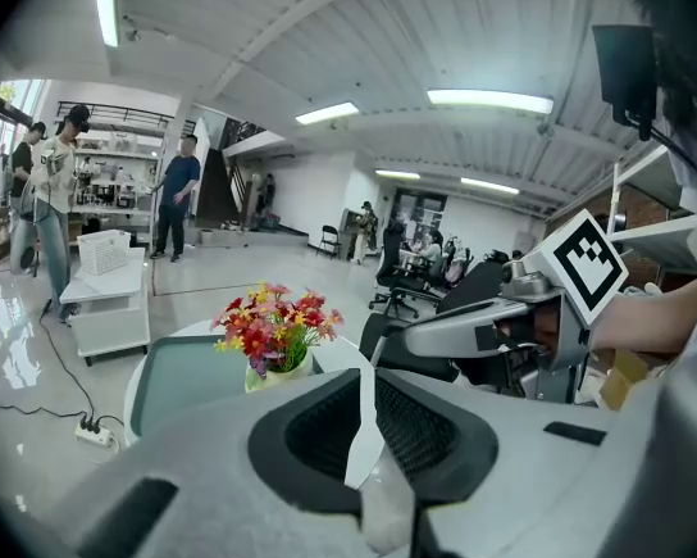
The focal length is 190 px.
Judge whether point (x=232, y=266) lies more than 5 metres away from the camera. Write 1 for yes and 0 for no.
0
I'm wondering how far point (x=214, y=291) is from point (x=232, y=266). Use a full sentence.
Between point (x=232, y=266) and point (x=214, y=291), the distance is 0.93 metres.
What is the range offset of point (x=381, y=362) behind point (x=314, y=429)? Use a full sentence.
The additional distance from the camera to point (x=381, y=362), beyond point (x=314, y=429), is 0.77 metres.
Which one is closer up, point (x=214, y=291) or point (x=304, y=355)? Use a full sentence.
For point (x=214, y=291) versus point (x=304, y=355), closer to the camera is point (x=304, y=355).
Find the depth of point (x=528, y=144). Use a full sentence.
The estimated depth of point (x=528, y=144) from the camera is 1.78 metres.
